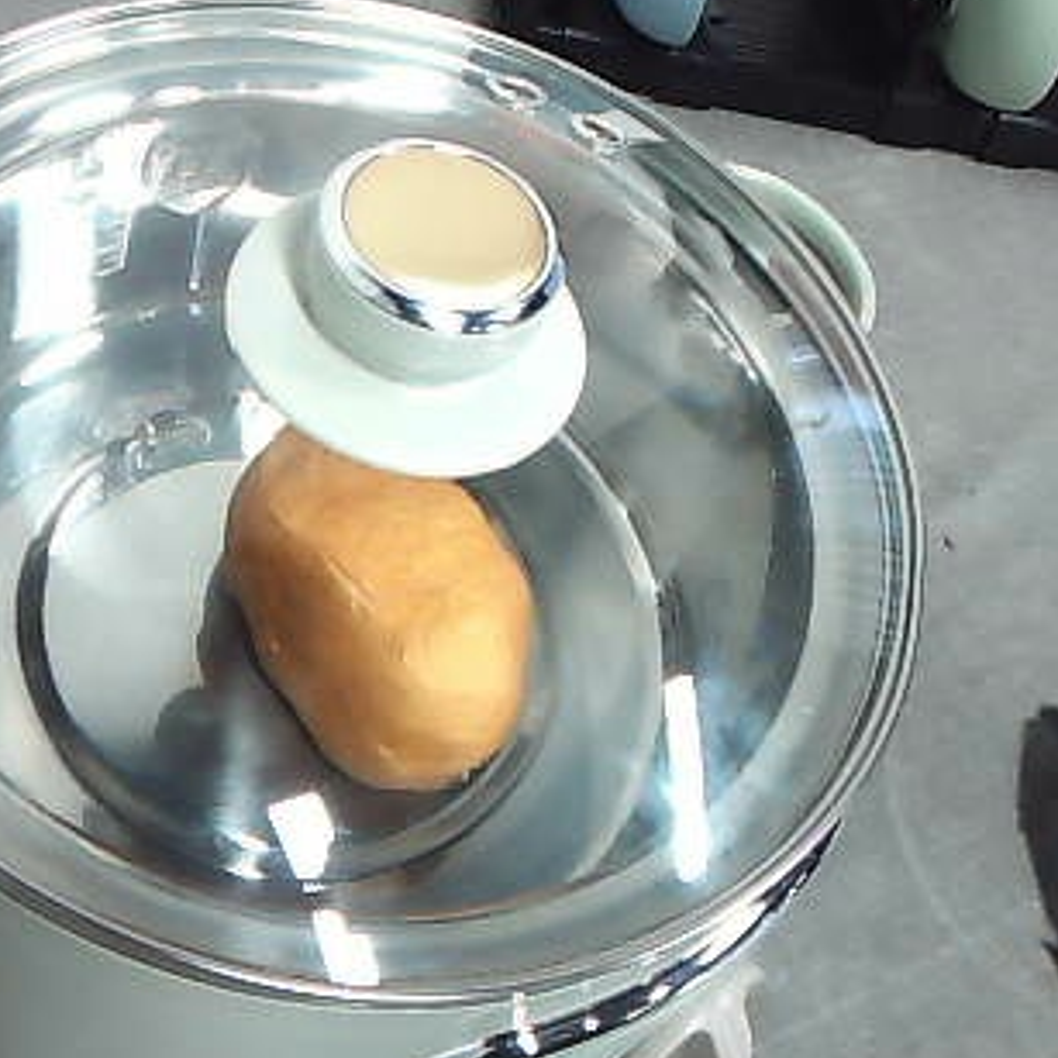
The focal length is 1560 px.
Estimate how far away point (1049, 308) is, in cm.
62.6
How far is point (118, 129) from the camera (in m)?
0.375
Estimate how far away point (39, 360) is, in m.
0.392
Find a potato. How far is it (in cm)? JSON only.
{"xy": [380, 591], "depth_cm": 34.8}
